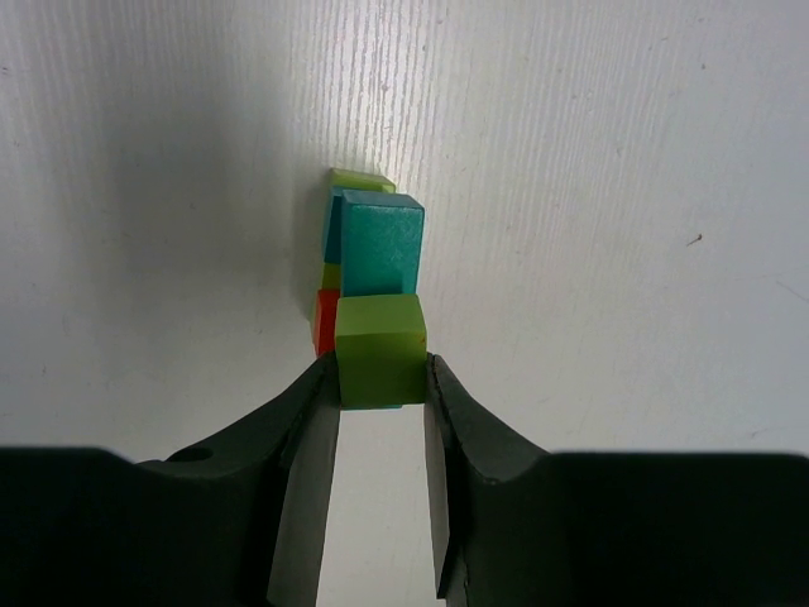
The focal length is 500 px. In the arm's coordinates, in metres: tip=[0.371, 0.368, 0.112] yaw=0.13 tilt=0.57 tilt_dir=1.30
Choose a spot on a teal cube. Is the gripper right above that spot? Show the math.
Teal cube: at (383, 224)
Spot straight below the gripper: (383, 366)
Error right in the image ≈ 0.004 m
Error up in the image ≈ 0.039 m
Image right, in the arm's axes = (cos(yaw), sin(yaw)) = (cos(0.13), sin(0.13)) = (0.992, 0.130)
Image up, in the arm's axes = (-sin(yaw), cos(yaw)) = (-0.130, 0.992)
Move = error right · image right + error up · image up = 0.004 · (0.992, 0.130) + 0.039 · (-0.130, 0.992) = (-0.001, 0.039) m
New position = tip + move = (0.371, 0.368) + (-0.001, 0.039) = (0.370, 0.407) m
Length of the move = √((-0.001)² + 0.039²) = 0.039 m
Lined up (within 0.02 m)? 0.039 ≥ 0.02, so no
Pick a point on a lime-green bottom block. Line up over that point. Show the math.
Lime-green bottom block: at (381, 331)
Spot straight below the gripper: (383, 366)
Error right in the image ≈ -0.003 m
Error up in the image ≈ 0.016 m
Image right, in the arm's axes = (cos(yaw), sin(yaw)) = (cos(0.13), sin(0.13)) = (0.992, 0.130)
Image up, in the arm's axes = (-sin(yaw), cos(yaw)) = (-0.130, 0.992)
Move = error right · image right + error up · image up = -0.003 · (0.992, 0.130) + 0.016 · (-0.130, 0.992) = (-0.005, 0.015) m
New position = tip + move = (0.371, 0.368) + (-0.005, 0.015) = (0.366, 0.383) m
Length of the move = √((-0.005)² + 0.015²) = 0.016 m
Already lined up (within 0.02 m)? 0.016 < 0.02, so yes
